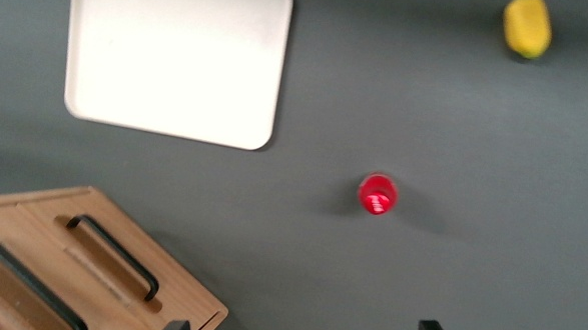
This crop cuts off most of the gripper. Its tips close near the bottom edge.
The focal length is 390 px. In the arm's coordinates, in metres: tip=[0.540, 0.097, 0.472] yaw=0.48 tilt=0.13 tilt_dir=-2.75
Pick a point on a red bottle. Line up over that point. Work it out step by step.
Red bottle: pixel (377, 190)
Spot straight below the gripper: (360, 193)
Error right in the image ≈ 0.028 m
Error up in the image ≈ 0.021 m
Image right, in the arm's axes = (cos(yaw), sin(yaw)) = (cos(0.48), sin(0.48)) = (0.887, 0.462)
Image up, in the arm's axes = (-sin(yaw), cos(yaw)) = (-0.462, 0.887)
Move = error right × image right + error up × image up = 0.028 × (0.887, 0.462) + 0.021 × (-0.462, 0.887) = (0.015, 0.032) m
Target = tip + move = (0.540, 0.097) + (0.015, 0.032) = (0.555, 0.129) m
Distance to move = √(0.015² + 0.032²) = 0.035 m
Already lined up (within 0.02 m)? 0.035 ≥ 0.02, so no
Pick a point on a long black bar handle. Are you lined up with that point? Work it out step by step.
Long black bar handle: pixel (63, 310)
Spot straight below the gripper: (360, 193)
Error right in the image ≈ -0.317 m
Error up in the image ≈ -0.101 m
Image right, in the arm's axes = (cos(yaw), sin(yaw)) = (cos(0.48), sin(0.48)) = (0.887, 0.462)
Image up, in the arm's axes = (-sin(yaw), cos(yaw)) = (-0.462, 0.887)
Move = error right × image right + error up × image up = -0.317 × (0.887, 0.462) + (-0.101) × (-0.462, 0.887) = (-0.235, -0.236) m
Target = tip + move = (0.540, 0.097) + (-0.235, -0.236) = (0.305, -0.139) m
Distance to move = √((-0.235)² + (-0.236)²) = 0.333 m
Lined up (within 0.02 m)? 0.333 ≥ 0.02, so no
